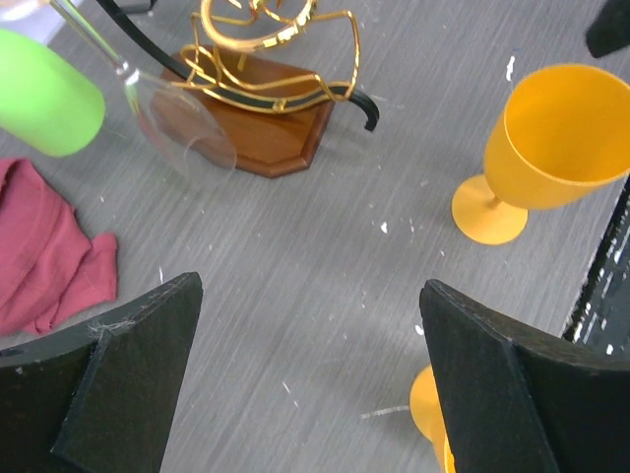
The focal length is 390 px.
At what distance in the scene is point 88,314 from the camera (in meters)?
0.406

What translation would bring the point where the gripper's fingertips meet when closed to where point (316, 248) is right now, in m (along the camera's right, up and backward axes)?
(0.003, 0.006, -0.250)

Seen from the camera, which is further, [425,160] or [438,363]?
[425,160]

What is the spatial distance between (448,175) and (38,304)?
0.441m

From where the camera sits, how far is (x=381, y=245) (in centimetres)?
39.3

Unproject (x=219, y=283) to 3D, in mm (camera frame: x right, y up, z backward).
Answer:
(-100, -46, -401)

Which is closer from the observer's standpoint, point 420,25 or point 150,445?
point 150,445

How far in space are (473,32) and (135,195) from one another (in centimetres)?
43.5

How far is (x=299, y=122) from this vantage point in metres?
0.420

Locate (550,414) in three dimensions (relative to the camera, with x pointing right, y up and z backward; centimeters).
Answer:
(4.2, -3.1, -6.8)

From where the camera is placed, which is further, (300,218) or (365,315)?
(300,218)

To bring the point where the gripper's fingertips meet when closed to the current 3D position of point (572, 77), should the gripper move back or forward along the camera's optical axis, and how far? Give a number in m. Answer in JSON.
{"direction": "forward", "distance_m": 0.099}

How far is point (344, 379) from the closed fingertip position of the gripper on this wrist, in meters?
0.246

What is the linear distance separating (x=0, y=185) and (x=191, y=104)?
30.7cm

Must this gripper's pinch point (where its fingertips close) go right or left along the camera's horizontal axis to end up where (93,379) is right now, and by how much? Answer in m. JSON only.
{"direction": "left", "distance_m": 0.043}

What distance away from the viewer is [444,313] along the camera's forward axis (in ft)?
0.398

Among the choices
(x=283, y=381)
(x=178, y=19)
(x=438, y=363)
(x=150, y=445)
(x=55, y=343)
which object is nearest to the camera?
(x=55, y=343)

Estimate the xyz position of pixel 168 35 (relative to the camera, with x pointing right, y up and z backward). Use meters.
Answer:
(-0.189, 0.260, -0.491)

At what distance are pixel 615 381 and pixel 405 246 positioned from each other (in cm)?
34.1

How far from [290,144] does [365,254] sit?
143 millimetres

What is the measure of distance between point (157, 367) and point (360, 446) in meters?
0.297

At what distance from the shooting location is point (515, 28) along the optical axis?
44.2cm

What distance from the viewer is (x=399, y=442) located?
34.5cm

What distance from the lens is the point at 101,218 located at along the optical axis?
1.423ft

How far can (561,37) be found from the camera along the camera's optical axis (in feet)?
1.419

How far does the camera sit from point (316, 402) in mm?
361

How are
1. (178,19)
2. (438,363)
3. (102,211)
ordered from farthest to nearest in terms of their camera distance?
(178,19), (102,211), (438,363)
